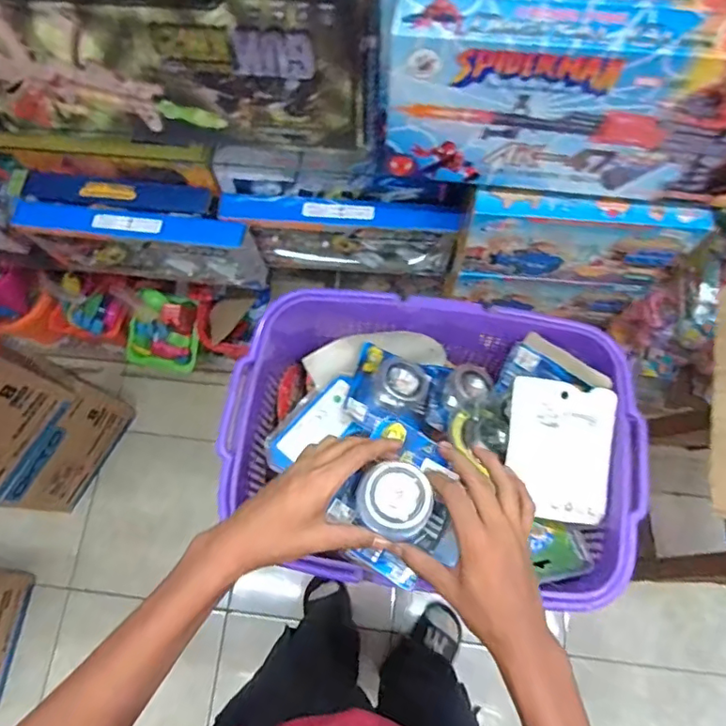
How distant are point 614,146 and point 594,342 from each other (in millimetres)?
203

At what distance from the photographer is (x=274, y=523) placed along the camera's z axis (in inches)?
15.76

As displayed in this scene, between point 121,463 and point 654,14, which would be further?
point 121,463

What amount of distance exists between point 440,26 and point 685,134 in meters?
0.267

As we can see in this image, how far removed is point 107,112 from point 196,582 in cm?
55.5

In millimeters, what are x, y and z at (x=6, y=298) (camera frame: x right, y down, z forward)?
(-803, -145, 1210)

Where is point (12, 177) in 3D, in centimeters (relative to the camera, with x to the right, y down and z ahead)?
(-55.3, -29.1, 84.8)

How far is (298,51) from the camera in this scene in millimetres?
540

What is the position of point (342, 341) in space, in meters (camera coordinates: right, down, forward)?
(-0.026, -0.027, 0.685)

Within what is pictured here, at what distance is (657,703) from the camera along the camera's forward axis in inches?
49.69

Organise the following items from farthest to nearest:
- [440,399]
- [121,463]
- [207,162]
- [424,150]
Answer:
1. [121,463]
2. [207,162]
3. [440,399]
4. [424,150]

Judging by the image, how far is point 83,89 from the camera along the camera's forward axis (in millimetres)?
606

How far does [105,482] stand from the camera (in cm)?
143.9

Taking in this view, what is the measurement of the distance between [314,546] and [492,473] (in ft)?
0.515

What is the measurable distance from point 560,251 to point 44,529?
1591 mm

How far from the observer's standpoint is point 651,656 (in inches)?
50.28

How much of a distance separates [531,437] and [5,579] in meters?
1.294

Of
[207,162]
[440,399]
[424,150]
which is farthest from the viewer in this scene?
[207,162]

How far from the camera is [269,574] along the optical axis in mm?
1353

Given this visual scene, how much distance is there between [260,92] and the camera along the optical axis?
587 millimetres

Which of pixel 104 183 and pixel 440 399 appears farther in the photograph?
pixel 104 183

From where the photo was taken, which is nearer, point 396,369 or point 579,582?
point 579,582

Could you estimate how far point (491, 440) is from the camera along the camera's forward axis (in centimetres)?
60.5
